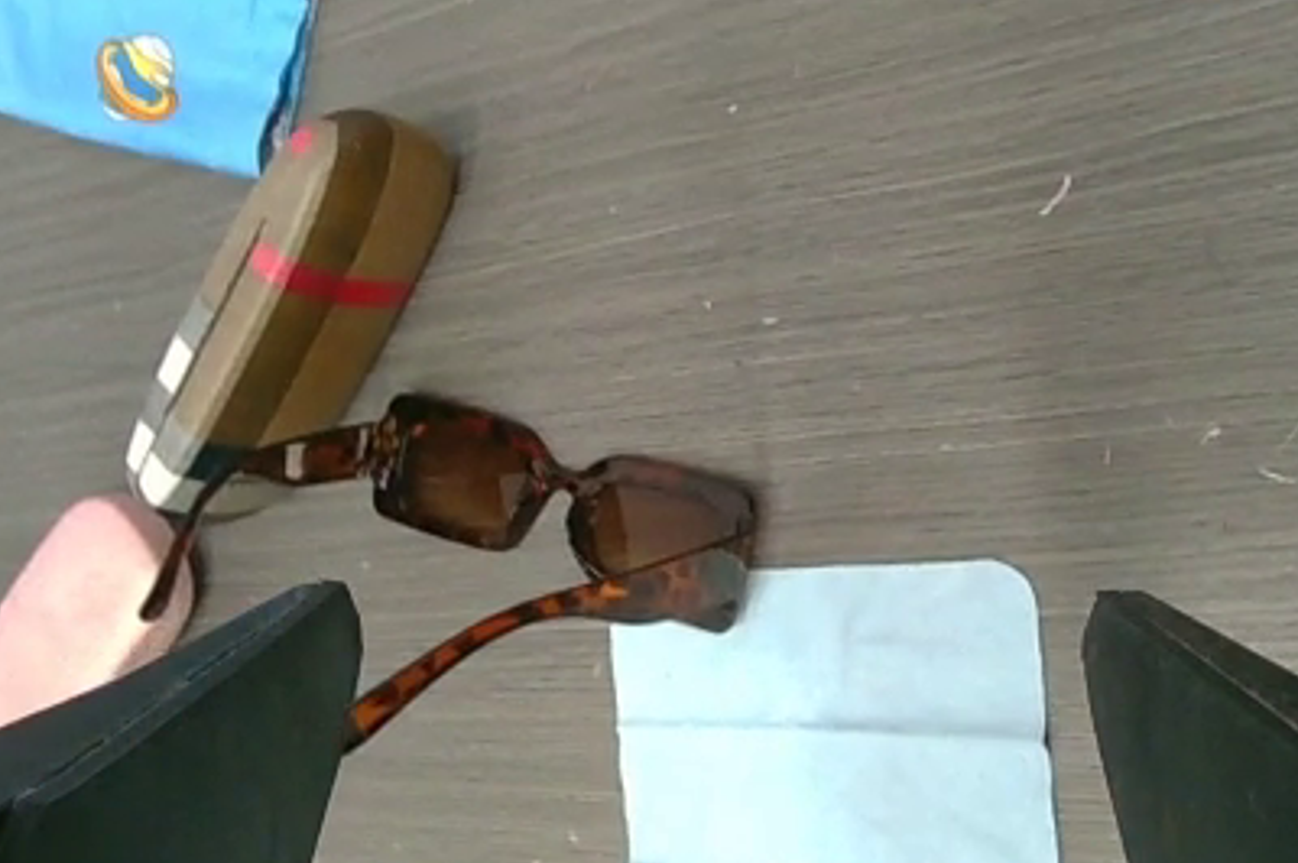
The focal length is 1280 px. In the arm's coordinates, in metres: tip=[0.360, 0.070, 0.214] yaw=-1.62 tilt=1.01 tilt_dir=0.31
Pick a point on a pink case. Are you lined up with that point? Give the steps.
Pink case: pixel (63, 631)
Going straight down, the gripper lands at: (1109, 556)
Offset right in the image: about -0.382 m
Offset up in the image: about -0.034 m
Image right, in the arm's axes = (cos(yaw), sin(yaw)) = (cos(-1.62), sin(-1.62)) = (-0.049, -0.999)
Image up, in the arm's axes = (-sin(yaw), cos(yaw)) = (0.999, -0.049)
Move = offset right * image right + offset up * image up = -0.382 * (-0.049, -0.999) + (-0.034) * (0.999, -0.049) = (-0.015, 0.383) m
New position = tip + move = (0.360, 0.070) + (-0.015, 0.383) = (0.345, 0.453) m
Length of the move = sqrt((-0.015)^2 + 0.383^2) = 0.383 m
Lined up (within 0.02 m)? 0.383 >= 0.02, so no
